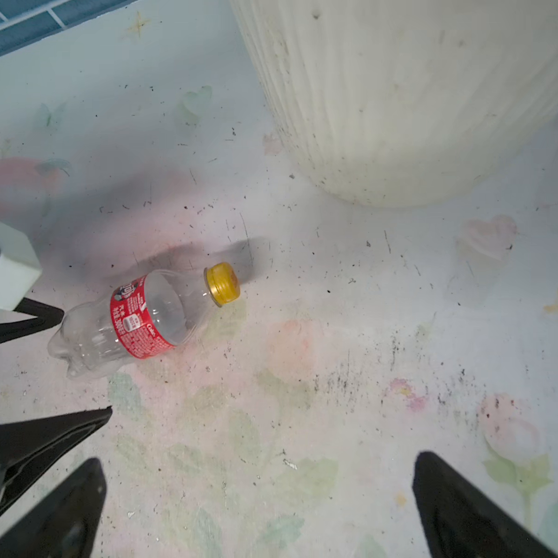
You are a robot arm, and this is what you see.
To be horizontally centred in the photo, the cream ribbed bin at (405,96) would need to move left.
toward the bottle at (140,319), the camera-relative depth direction for the cream ribbed bin at (405,96): farther
Which way the cream ribbed bin at (405,96) moves to reach the bottle at (140,319), left or right in the image: left.
